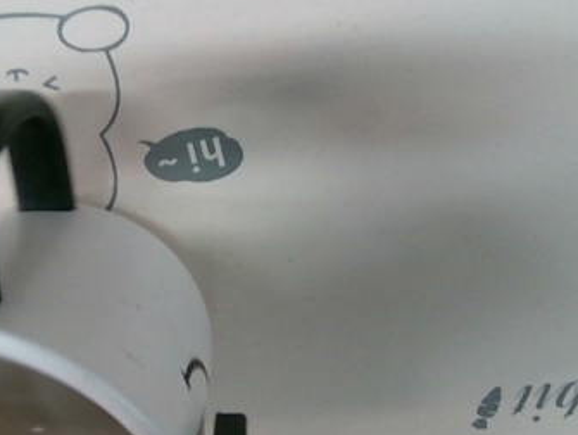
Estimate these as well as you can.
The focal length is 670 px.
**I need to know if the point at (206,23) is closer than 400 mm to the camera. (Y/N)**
Y

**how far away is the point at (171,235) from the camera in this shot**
~198 mm

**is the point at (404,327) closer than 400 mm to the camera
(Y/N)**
Y

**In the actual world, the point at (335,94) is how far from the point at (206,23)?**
~41 mm

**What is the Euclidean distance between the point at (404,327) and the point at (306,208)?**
~52 mm

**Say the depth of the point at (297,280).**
~208 mm

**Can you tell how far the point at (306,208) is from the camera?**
~200 mm

